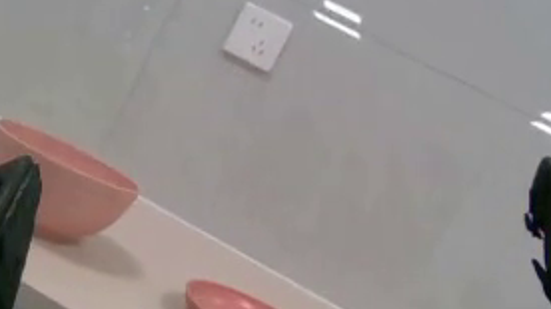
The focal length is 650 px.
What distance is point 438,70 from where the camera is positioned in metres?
1.002

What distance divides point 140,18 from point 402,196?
1.644 feet

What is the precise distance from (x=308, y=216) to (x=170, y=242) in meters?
0.259

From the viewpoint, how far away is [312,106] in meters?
1.023

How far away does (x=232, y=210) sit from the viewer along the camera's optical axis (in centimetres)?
103.8

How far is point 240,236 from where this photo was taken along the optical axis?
40.77 inches

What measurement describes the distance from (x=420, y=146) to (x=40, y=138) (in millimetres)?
578

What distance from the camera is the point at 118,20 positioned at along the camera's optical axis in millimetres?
1059

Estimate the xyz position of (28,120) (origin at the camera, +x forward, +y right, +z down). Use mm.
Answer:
(1077, -414, -56)

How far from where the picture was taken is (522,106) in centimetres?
98.8

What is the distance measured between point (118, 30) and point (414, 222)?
1.836ft

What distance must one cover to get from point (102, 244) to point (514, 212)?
24.48 inches

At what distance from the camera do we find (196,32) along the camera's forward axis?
41.12 inches

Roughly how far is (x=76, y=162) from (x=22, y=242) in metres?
0.580

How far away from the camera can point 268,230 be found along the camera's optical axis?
3.381 ft

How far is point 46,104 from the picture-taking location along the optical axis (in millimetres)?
1075

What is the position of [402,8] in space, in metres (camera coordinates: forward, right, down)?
(1.008, 0.189, -0.218)

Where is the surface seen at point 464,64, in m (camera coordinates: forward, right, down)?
(0.998, 0.280, -0.132)
